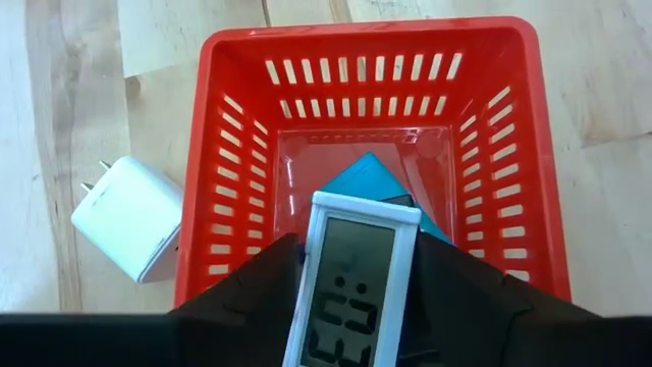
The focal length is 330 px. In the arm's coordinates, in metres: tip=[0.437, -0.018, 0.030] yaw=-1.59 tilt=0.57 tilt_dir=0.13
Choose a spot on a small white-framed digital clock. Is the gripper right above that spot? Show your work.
Small white-framed digital clock: pixel (350, 285)
Going straight down, the gripper lands at: (359, 243)
Offset right in the picture ≈ -0.003 m
Offset up in the picture ≈ -0.013 m
Picture right, in the arm's axes = (cos(yaw), sin(yaw)) = (cos(-1.59), sin(-1.59)) = (-0.019, -1.000)
Picture up, in the arm's axes = (-sin(yaw), cos(yaw)) = (1.000, -0.019)
Move = offset right * picture right + offset up * picture up = -0.003 * (-0.019, -1.000) + (-0.013) * (1.000, -0.019) = (-0.013, 0.003) m
New position = tip + move = (0.437, -0.018) + (-0.013, 0.003) = (0.424, -0.015) m
Distance to move = sqrt((-0.013)^2 + 0.003^2) = 0.013 m
Lined up (within 0.02 m)? 0.013 < 0.02, so yes
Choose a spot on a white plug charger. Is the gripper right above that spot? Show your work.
White plug charger: pixel (128, 229)
Going straight down, the gripper lands at: (359, 243)
Offset right in the picture ≈ -0.094 m
Offset up in the picture ≈ 0.006 m
Picture right, in the arm's axes = (cos(yaw), sin(yaw)) = (cos(-1.59), sin(-1.59)) = (-0.019, -1.000)
Picture up, in the arm's axes = (-sin(yaw), cos(yaw)) = (1.000, -0.019)
Move = offset right * picture right + offset up * picture up = -0.094 * (-0.019, -1.000) + 0.006 * (1.000, -0.019) = (0.008, 0.094) m
New position = tip + move = (0.437, -0.018) + (0.008, 0.094) = (0.445, 0.076) m
Distance to move = sqrt(0.008^2 + 0.094^2) = 0.094 m
Lined up (within 0.02 m)? 0.094 >= 0.02, so no
